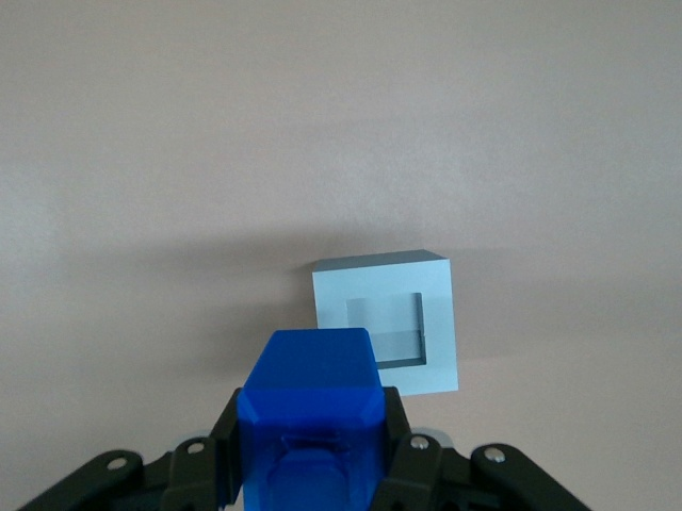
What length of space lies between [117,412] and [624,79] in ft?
1.69

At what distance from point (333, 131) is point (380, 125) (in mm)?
40

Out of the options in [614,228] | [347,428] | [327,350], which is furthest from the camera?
[614,228]

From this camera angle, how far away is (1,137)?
331 mm

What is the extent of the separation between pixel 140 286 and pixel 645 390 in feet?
1.48

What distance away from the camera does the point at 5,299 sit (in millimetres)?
344

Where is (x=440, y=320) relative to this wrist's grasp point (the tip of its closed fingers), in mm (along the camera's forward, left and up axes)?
(120, -73, 10)

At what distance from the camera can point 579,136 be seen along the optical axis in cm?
34.1

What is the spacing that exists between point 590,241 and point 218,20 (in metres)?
0.36

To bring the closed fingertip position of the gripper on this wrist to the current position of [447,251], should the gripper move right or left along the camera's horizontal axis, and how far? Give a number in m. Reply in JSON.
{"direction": "right", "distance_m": 0.095}

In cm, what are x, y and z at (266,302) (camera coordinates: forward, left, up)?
(34.9, 6.7, -4.0)

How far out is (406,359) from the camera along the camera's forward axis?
28.5 cm

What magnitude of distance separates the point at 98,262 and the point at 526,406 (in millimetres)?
391

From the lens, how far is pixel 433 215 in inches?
13.57

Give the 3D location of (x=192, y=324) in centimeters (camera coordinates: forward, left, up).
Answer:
(34.9, 13.1, -5.8)

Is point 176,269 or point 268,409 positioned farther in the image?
point 176,269

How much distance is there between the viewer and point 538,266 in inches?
13.81

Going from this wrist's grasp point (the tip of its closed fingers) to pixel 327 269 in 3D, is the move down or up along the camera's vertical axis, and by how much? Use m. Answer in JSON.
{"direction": "up", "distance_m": 0.044}

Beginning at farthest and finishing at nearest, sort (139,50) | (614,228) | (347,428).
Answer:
(614,228)
(139,50)
(347,428)

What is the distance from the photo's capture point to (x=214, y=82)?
0.33 meters

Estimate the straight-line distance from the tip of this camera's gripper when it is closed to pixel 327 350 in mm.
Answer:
18

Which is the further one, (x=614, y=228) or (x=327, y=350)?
(x=614, y=228)

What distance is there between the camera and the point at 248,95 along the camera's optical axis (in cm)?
33.2

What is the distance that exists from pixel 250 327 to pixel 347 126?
7.38 inches

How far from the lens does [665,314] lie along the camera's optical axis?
35.7 cm

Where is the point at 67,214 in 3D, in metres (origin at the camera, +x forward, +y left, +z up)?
(0.338, 0.231, 0.035)

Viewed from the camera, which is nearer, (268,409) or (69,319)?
(268,409)
